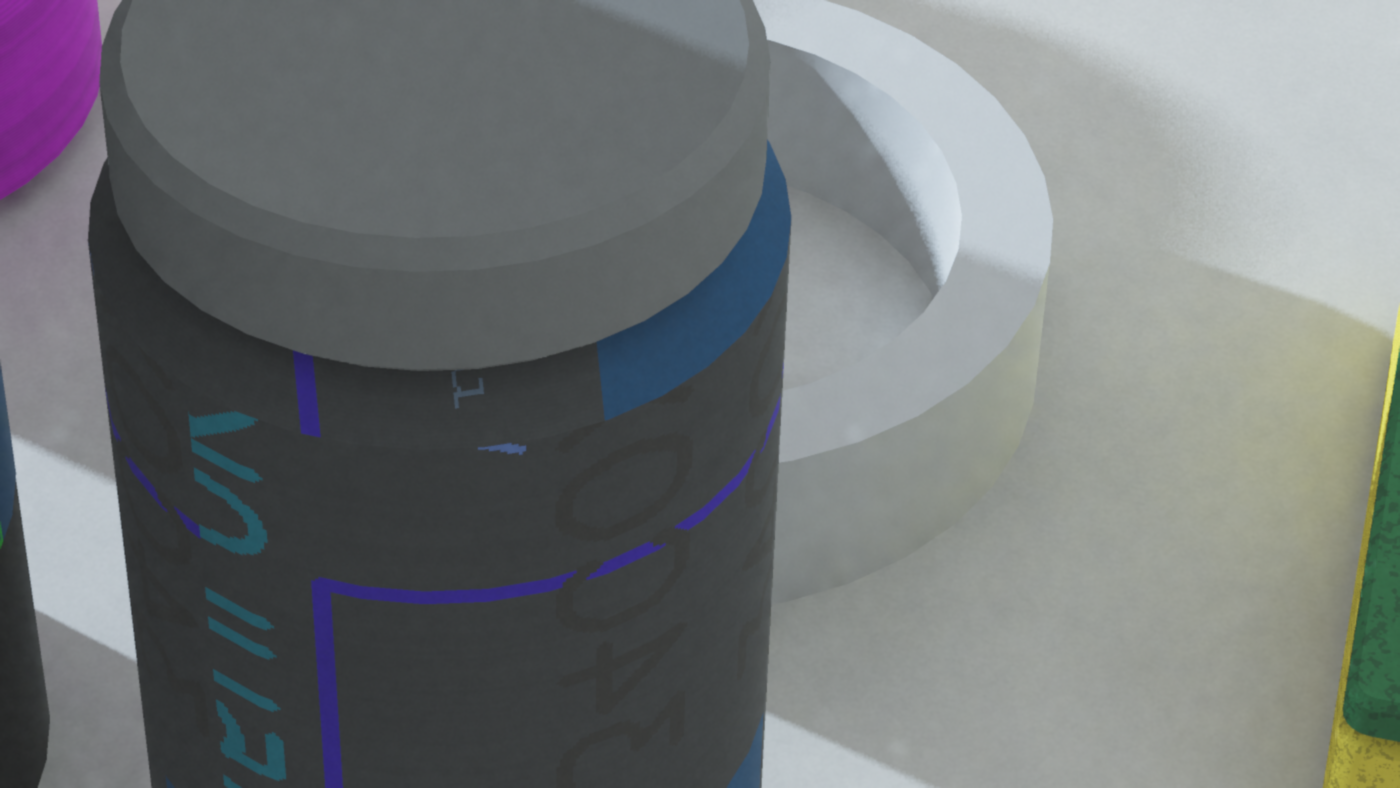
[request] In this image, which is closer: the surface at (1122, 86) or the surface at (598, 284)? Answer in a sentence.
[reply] That's the surface at (598, 284).
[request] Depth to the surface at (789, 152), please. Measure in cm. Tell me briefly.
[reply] About 50.5cm from the camera.
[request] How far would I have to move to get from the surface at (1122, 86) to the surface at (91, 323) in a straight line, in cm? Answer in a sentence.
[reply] I get 15.2cm.
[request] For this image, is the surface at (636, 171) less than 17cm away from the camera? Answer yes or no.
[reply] No
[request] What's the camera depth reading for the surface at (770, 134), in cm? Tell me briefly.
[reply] 50.4cm or so.
